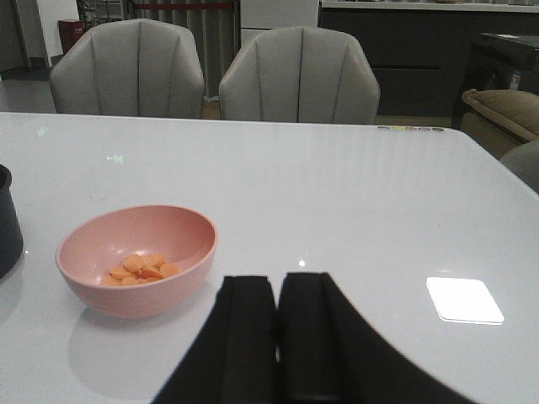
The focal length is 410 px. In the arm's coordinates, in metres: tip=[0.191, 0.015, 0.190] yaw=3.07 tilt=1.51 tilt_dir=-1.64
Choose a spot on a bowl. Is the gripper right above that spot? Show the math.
Bowl: pixel (174, 231)
Spot straight below the gripper: (277, 306)
Error right in the picture ≈ -0.105 m
Error up in the picture ≈ 0.276 m
Picture right, in the arm's axes = (cos(yaw), sin(yaw)) = (cos(3.07), sin(3.07)) = (-0.997, 0.072)
Picture up, in the arm's axes = (-sin(yaw), cos(yaw)) = (-0.072, -0.997)
Move = error right · picture right + error up · picture up = -0.105 · (-0.997, 0.072) + 0.276 · (-0.072, -0.997) = (0.085, -0.283) m
New position = tip + move = (0.191, 0.015) + (0.085, -0.283) = (0.276, -0.268) m
Length of the move = √(0.085² + (-0.283)²) = 0.295 m
Lined up (within 0.02 m)? 0.295 ≥ 0.02, so no
